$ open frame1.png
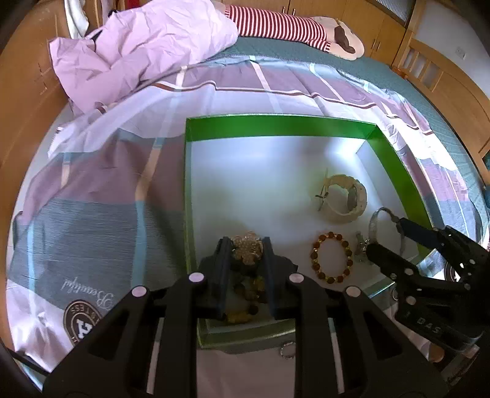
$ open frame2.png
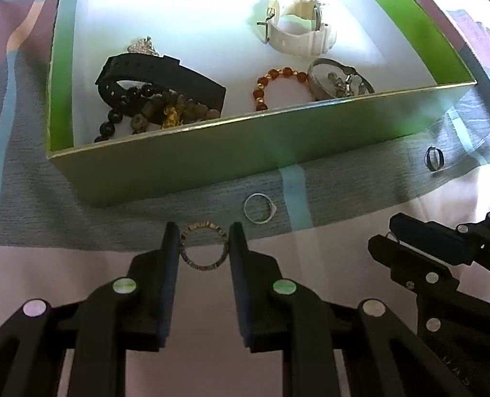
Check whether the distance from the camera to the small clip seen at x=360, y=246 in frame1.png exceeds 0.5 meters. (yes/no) no
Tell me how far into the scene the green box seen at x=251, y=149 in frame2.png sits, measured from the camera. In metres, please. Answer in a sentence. The depth is 0.142 meters.
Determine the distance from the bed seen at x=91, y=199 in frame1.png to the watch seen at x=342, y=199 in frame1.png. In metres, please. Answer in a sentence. I'd say 0.345 meters.
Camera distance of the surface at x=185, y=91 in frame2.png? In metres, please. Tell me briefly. 0.148 meters from the camera.
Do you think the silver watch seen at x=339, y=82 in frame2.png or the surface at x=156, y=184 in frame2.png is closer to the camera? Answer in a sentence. The surface at x=156, y=184 in frame2.png is closer to the camera.
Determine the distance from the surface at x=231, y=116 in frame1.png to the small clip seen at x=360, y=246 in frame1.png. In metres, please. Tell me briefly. Around 0.215 meters.
